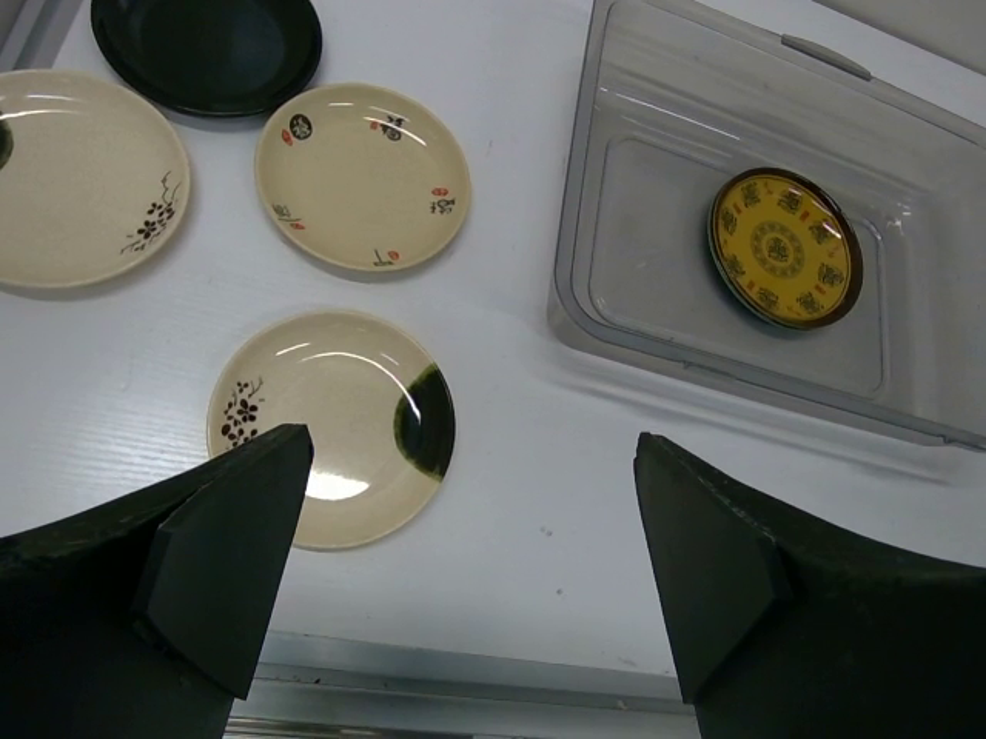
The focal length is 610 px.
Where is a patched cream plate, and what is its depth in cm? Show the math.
Pixel: (364, 185)
Edges: (256, 177), (469, 177)
Size in the image = 469 - 256 = 213 px
Physical size ≈ 15.2 cm
Depth = focal length · physical size / size in the image = 610 · 15.2 / 213 = 43.5 cm
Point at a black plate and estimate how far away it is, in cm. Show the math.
Pixel: (207, 57)
Edges: (107, 58), (319, 58)
Size in the image = 319 - 107 = 212 px
Physical size ≈ 13.9 cm
Depth = focal length · physical size / size in the image = 610 · 13.9 / 212 = 40.0 cm
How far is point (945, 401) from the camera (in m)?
0.554
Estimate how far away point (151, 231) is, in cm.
38.6
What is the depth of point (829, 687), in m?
0.066
